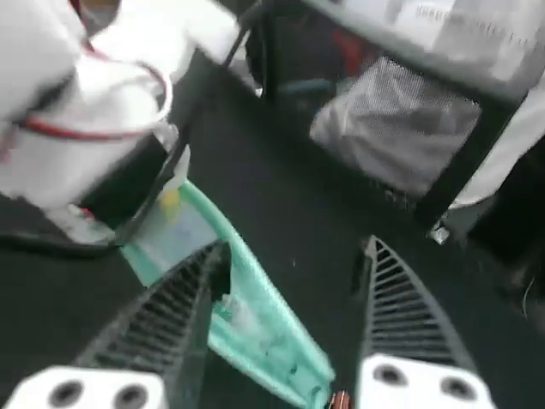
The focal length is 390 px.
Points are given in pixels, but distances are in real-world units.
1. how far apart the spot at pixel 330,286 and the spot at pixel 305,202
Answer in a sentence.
Taking depth into account, the spot at pixel 330,286 and the spot at pixel 305,202 are 11.9 cm apart.
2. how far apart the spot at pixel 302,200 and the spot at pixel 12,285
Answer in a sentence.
Taking depth into account, the spot at pixel 302,200 and the spot at pixel 12,285 are 30.6 cm apart.
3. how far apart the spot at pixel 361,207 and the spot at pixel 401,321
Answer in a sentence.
Taking depth into account, the spot at pixel 361,207 and the spot at pixel 401,321 are 41.0 cm apart.
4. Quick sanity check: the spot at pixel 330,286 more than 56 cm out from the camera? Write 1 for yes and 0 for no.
0
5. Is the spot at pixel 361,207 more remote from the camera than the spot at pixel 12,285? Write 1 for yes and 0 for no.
1
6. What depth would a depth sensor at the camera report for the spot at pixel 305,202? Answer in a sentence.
The z-distance from the camera to the spot at pixel 305,202 is 47.6 cm.
